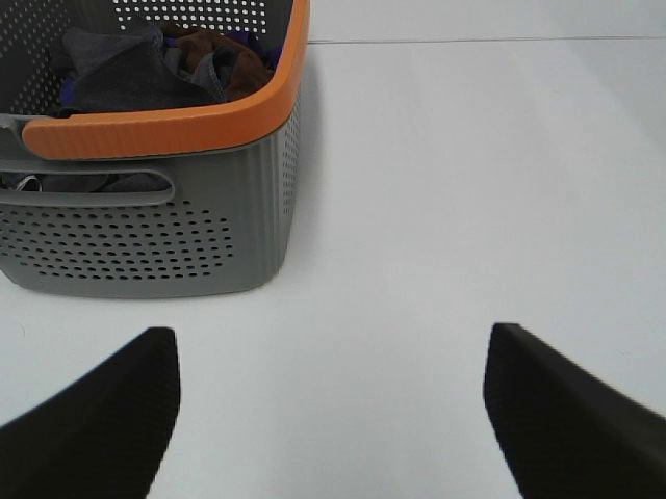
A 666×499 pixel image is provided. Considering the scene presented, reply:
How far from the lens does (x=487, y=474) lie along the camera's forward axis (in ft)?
1.121

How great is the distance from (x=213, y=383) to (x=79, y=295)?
13.6 centimetres

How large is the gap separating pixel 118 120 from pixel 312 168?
0.927 ft

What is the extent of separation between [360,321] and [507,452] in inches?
12.12

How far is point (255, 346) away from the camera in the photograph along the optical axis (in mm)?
399

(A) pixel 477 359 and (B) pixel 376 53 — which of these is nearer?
(A) pixel 477 359

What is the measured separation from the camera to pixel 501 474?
342mm

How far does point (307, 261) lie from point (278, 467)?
0.565ft

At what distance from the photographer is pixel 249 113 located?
0.926 ft

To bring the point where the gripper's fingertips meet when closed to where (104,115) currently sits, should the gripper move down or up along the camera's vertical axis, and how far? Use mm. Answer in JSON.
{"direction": "up", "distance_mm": 90}

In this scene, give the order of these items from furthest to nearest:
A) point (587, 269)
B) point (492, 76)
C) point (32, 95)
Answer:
point (492, 76) > point (32, 95) > point (587, 269)

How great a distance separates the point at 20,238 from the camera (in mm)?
356

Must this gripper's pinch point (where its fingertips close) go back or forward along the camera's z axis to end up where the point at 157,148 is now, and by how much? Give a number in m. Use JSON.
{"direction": "forward", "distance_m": 0.162}

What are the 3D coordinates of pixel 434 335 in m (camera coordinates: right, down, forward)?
(0.082, 0.087, 0.410)

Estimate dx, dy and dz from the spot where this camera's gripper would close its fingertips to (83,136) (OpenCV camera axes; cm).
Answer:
(-13.0, -7.9, 15.2)

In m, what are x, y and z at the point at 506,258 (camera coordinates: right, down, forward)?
(0.158, 0.028, 0.464)

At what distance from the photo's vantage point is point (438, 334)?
41.1 centimetres

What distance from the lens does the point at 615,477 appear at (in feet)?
0.236

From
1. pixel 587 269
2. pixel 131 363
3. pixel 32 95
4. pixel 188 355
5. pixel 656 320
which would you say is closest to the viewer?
pixel 131 363

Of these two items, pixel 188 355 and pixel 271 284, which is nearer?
pixel 188 355

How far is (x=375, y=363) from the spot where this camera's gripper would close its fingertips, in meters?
0.283

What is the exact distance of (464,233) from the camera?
1.582 ft

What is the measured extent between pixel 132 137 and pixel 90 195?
2.70 inches

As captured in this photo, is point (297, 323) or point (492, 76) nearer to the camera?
point (297, 323)

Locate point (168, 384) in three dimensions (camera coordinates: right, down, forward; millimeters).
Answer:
(-35, 34, 111)

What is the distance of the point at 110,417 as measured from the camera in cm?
8.6

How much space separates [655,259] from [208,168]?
40.3 cm
